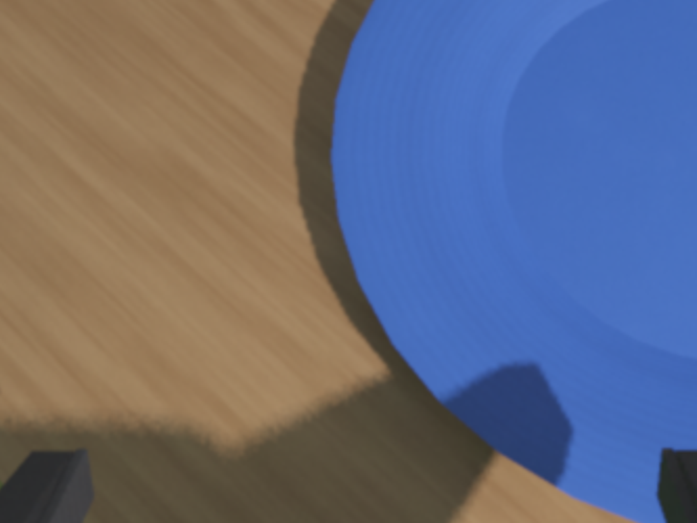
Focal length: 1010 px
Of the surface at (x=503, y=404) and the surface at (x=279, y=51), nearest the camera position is the surface at (x=503, y=404).
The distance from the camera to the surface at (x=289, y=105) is 26.4cm.
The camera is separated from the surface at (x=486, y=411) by 21.1cm.
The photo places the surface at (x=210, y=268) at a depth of 24.8cm.
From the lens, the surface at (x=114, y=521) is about 22.7cm away.
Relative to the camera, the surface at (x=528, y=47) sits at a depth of 25.7cm.
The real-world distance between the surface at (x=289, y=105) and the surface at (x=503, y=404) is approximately 10.0cm.
